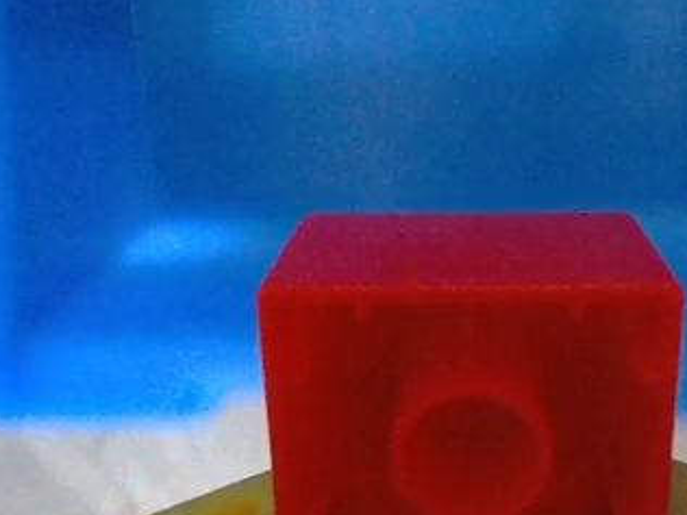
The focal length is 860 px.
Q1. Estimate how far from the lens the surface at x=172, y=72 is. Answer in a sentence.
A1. The surface at x=172, y=72 appears at a camera distance of 18.2 cm.

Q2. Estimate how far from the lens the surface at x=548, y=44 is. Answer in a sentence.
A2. The surface at x=548, y=44 appears at a camera distance of 16.4 cm.

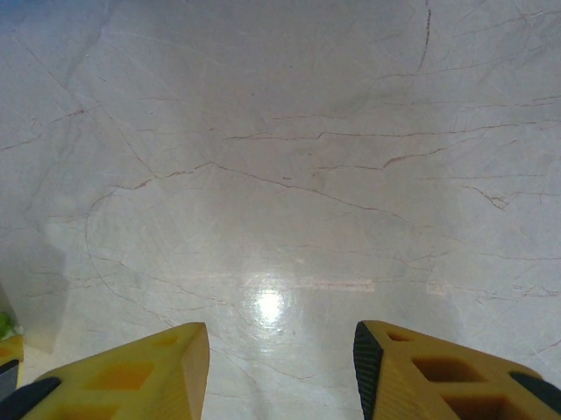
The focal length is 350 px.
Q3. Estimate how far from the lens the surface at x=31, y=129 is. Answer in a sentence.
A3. The surface at x=31, y=129 appears at a camera distance of 20.8 cm.

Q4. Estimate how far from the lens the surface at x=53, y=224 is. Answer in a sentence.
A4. The surface at x=53, y=224 appears at a camera distance of 22.4 cm.

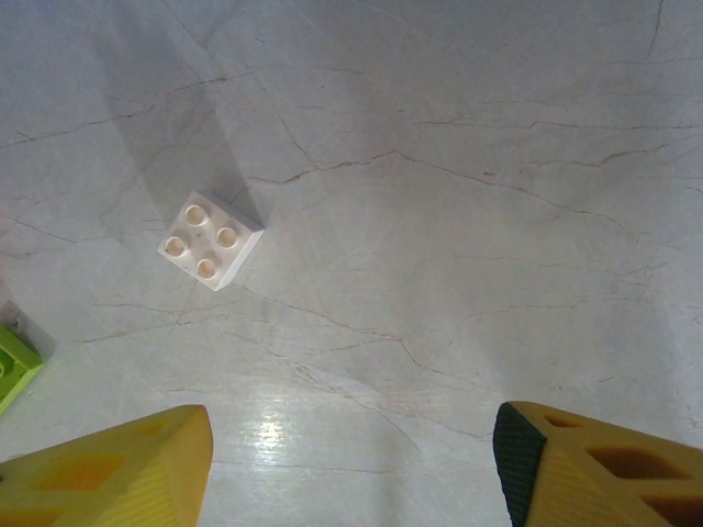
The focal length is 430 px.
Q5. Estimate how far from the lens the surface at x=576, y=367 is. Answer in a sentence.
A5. The surface at x=576, y=367 appears at a camera distance of 20.0 cm.

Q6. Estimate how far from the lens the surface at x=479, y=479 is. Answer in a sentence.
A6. The surface at x=479, y=479 appears at a camera distance of 21.2 cm.

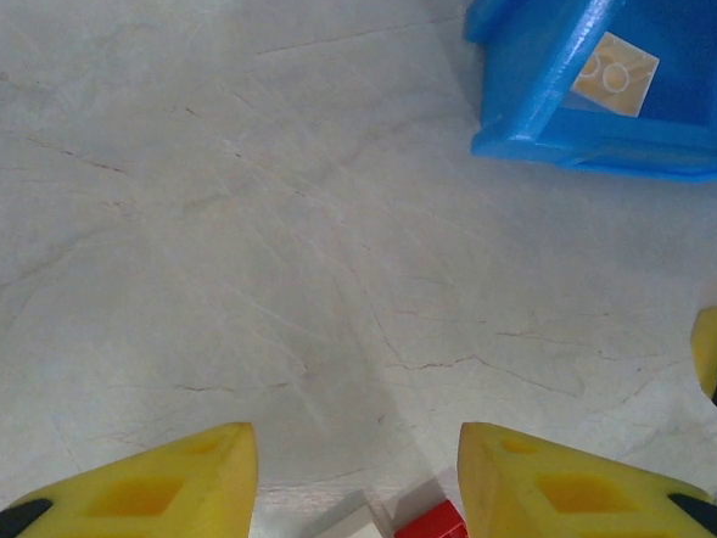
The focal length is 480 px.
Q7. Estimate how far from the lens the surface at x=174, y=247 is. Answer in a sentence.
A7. The surface at x=174, y=247 appears at a camera distance of 21.0 cm.

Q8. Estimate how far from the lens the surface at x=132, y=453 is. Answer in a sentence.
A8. The surface at x=132, y=453 appears at a camera distance of 21.0 cm.

